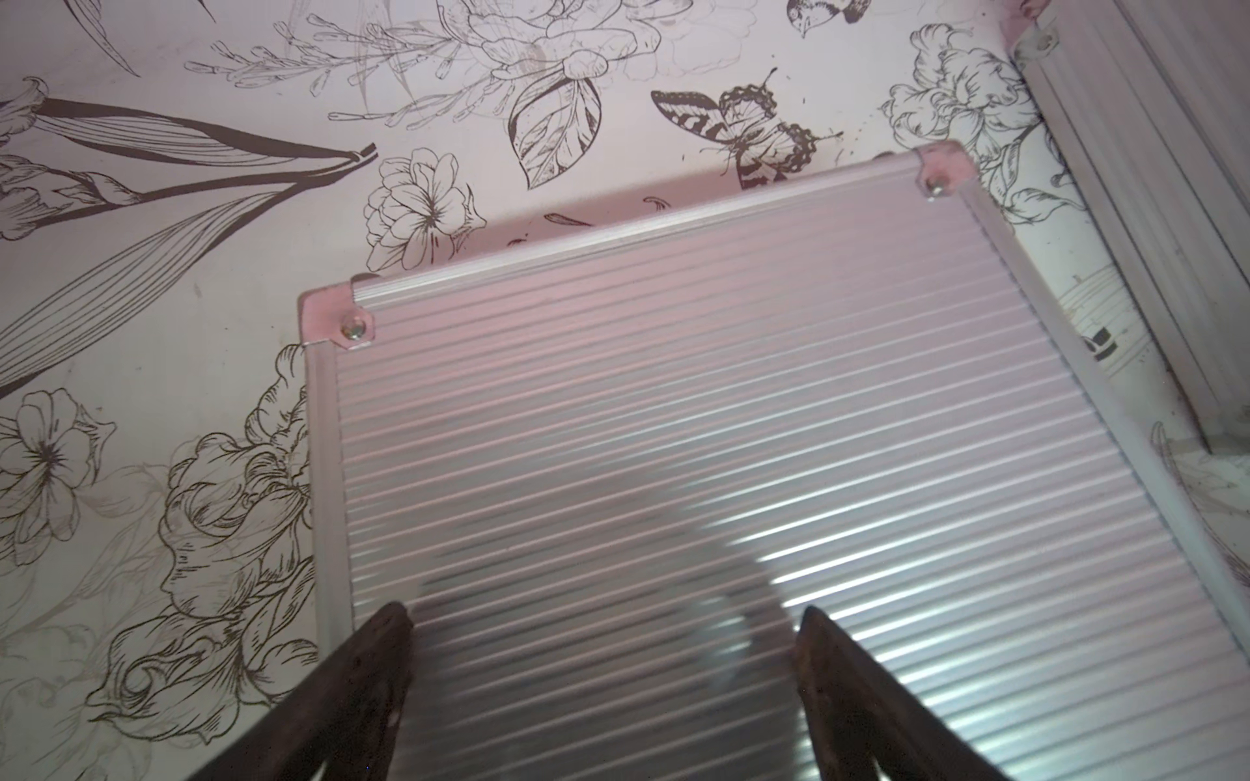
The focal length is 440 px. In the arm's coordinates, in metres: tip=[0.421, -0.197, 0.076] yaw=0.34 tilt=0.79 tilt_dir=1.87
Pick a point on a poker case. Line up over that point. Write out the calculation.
Poker case: at (676, 440)
Going straight down, the gripper lands at: (603, 618)
Error right in the picture ≈ 0.019 m
Error up in the picture ≈ 0.042 m
Picture right, in the arm's axes = (cos(yaw), sin(yaw)) = (cos(0.34), sin(0.34)) = (0.943, 0.333)
Picture up, in the arm's axes = (-sin(yaw), cos(yaw)) = (-0.333, 0.943)
Move = error right × picture right + error up × picture up = 0.019 × (0.943, 0.333) + 0.042 × (-0.333, 0.943) = (0.004, 0.046) m
Target = tip + move = (0.421, -0.197) + (0.004, 0.046) = (0.425, -0.151) m
Length of the move = √(0.004² + 0.046²) = 0.046 m
Already lined up (within 0.02 m)? 0.046 ≥ 0.02, so no
